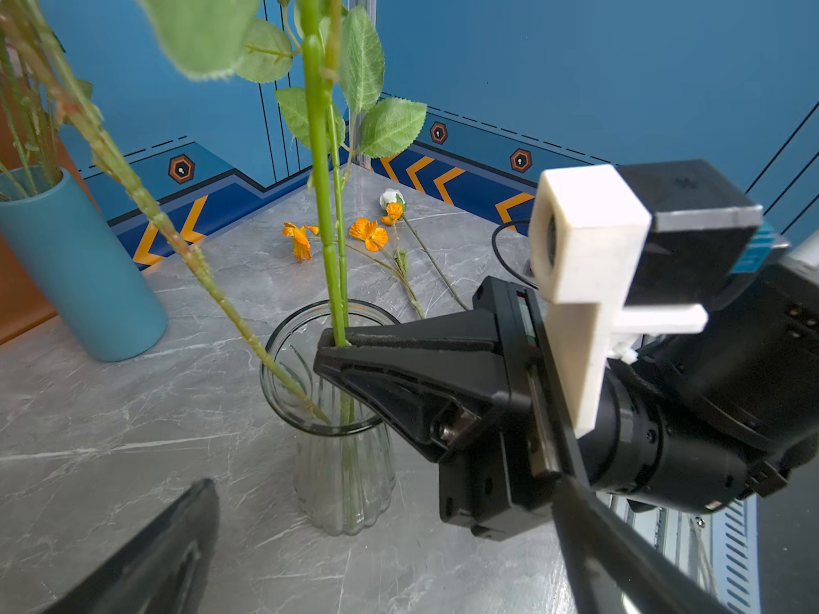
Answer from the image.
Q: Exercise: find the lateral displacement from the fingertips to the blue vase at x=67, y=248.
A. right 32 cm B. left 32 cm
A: B
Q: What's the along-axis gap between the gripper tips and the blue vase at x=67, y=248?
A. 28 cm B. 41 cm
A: A
